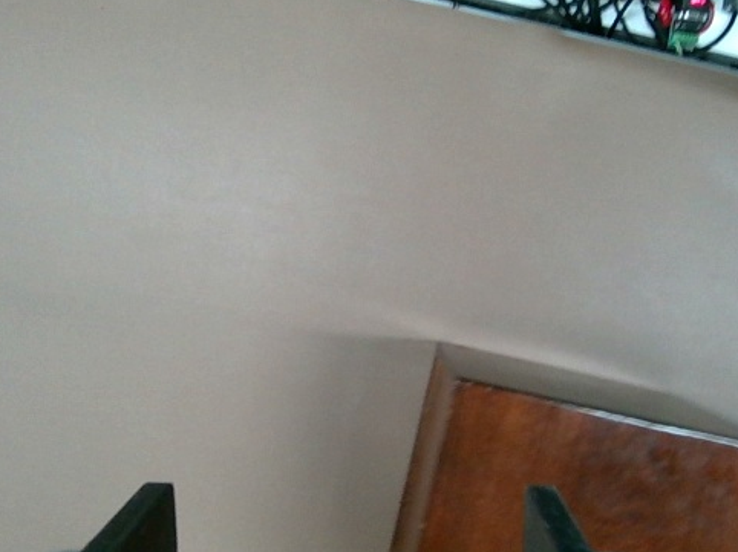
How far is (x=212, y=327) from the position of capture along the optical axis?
658 mm

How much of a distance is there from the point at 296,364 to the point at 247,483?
0.477 feet

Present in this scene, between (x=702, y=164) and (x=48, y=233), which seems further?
(x=48, y=233)

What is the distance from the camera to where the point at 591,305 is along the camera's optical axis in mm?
631

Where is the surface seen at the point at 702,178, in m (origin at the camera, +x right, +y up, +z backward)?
(0.357, 0.105, -0.625)

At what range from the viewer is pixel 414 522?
48.9cm

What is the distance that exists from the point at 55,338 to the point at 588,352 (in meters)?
0.589

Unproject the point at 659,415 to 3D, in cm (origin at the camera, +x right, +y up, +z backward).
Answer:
(23.6, -11.4, -47.1)

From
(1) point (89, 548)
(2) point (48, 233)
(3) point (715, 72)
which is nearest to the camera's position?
(1) point (89, 548)

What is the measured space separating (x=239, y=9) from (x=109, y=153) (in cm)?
21.2

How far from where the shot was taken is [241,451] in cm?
65.7

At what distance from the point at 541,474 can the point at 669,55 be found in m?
0.472

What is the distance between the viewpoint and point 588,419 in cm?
42.4

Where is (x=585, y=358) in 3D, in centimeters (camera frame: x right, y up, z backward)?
(23.4, -9.0, -63.2)

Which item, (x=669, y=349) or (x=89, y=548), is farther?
(x=669, y=349)

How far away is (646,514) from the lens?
16.65 inches

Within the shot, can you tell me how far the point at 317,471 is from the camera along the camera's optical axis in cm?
65.2

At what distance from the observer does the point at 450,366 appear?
494 mm

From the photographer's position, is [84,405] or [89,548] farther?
[84,405]

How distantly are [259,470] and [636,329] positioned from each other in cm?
44.0

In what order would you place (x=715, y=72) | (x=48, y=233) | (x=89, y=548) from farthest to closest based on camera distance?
(x=48, y=233), (x=715, y=72), (x=89, y=548)

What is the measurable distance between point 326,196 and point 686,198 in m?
0.387

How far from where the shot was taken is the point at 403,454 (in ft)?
2.118
